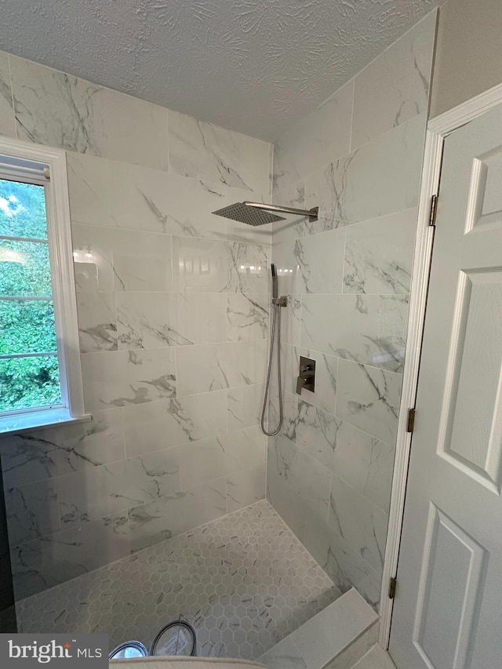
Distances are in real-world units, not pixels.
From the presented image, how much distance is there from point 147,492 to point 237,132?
224 cm

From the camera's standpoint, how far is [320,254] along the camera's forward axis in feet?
4.65

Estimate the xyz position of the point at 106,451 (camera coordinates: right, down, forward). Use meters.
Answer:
(-0.80, 0.65, 1.45)

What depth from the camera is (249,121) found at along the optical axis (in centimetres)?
148

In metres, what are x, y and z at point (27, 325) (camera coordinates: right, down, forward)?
(-1.12, -0.04, 1.32)

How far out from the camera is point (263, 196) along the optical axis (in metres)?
1.73

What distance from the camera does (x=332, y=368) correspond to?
4.55 ft

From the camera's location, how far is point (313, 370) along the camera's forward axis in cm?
151

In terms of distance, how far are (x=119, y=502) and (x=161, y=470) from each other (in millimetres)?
268

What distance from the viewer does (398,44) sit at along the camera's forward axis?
98cm

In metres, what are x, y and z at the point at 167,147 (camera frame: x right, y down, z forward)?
(-0.45, -1.01, 1.42)

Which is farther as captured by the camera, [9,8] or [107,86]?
[107,86]

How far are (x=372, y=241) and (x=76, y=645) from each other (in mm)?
1689

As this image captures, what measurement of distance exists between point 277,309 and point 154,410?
990mm

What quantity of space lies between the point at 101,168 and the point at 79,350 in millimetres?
910

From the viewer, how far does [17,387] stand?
4.38 ft

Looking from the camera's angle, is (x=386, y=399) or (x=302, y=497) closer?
(x=386, y=399)

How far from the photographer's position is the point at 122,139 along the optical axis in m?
1.32

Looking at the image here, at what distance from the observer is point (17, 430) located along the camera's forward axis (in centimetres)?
121

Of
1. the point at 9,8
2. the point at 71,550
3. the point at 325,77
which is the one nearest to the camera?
the point at 9,8

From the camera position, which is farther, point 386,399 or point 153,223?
point 153,223

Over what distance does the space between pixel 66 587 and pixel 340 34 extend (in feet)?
9.24

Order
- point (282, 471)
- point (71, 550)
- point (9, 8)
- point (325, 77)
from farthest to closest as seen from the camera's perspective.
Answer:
point (282, 471), point (71, 550), point (325, 77), point (9, 8)
